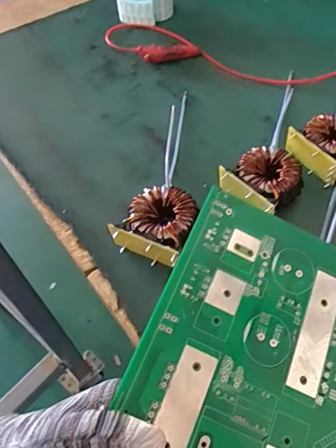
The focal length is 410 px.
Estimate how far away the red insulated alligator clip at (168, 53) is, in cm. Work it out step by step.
Edge pixels: (138, 54), (200, 51)
Real span: about 9.4 cm
Apparent span = sqrt((200 - 138)^2 + (54 - 51)^2) = 62 px
Depth = focal length * real span / apparent span = 410 * 9.4 / 62 = 62.2 cm
